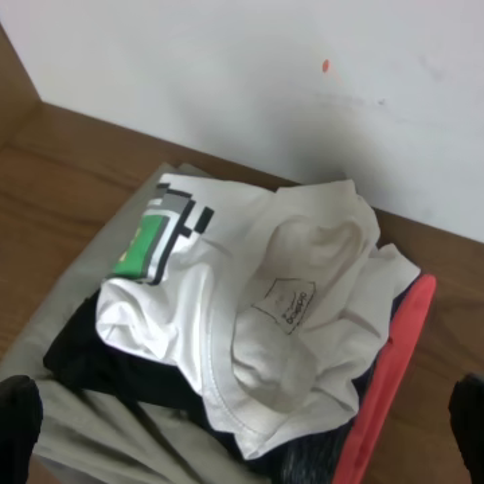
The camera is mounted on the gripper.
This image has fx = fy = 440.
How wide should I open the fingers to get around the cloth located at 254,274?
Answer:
22 centimetres
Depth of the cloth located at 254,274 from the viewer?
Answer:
35 centimetres
